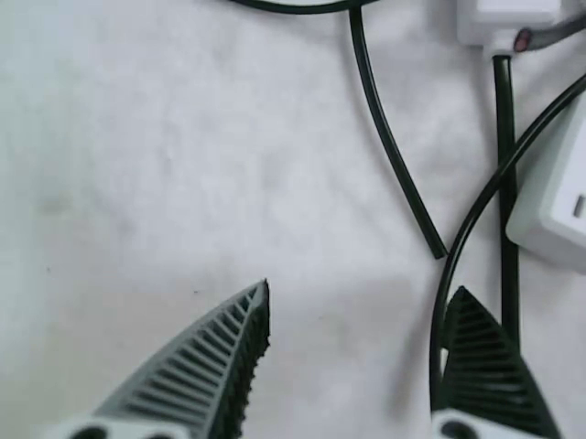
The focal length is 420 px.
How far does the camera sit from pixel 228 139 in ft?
0.446

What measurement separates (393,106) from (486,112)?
28 mm

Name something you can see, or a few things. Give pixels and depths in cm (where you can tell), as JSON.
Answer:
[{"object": "black cable", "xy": [437, 320]}, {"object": "white outlet block", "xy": [554, 206], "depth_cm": 10.9}]

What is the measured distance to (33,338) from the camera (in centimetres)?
13.7

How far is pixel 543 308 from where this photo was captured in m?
0.122

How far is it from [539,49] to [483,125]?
0.029 meters

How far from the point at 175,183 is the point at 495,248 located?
0.101 m

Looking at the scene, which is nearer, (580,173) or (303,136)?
(580,173)

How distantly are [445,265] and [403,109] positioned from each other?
0.163ft

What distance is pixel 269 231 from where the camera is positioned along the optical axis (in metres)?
0.132

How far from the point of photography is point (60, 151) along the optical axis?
0.466ft

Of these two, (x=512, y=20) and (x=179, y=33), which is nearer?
(x=512, y=20)

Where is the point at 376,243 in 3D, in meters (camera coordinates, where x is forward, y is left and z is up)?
(0.128, -0.029, -0.009)

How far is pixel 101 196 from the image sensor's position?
139 millimetres

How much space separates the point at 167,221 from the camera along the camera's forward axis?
0.136m

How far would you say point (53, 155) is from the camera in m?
0.142

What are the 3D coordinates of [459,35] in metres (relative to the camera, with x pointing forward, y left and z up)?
(0.128, -0.054, 0.055)
